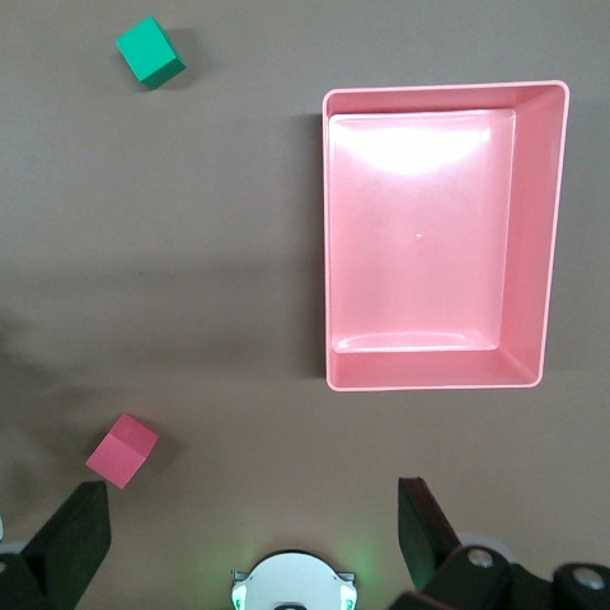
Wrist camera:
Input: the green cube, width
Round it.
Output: 5 cm
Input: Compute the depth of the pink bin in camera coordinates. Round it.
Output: 59 cm
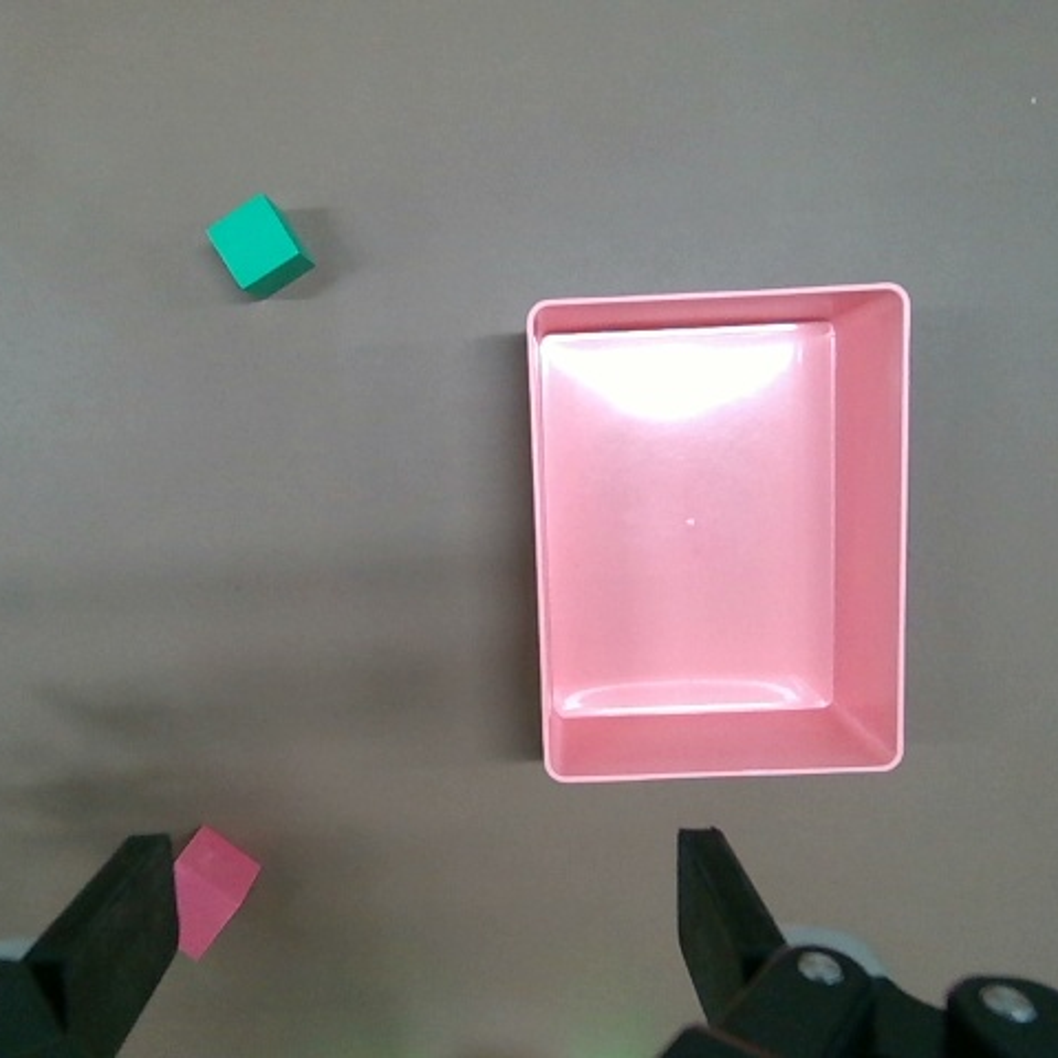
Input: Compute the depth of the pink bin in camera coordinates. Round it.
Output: 64 cm
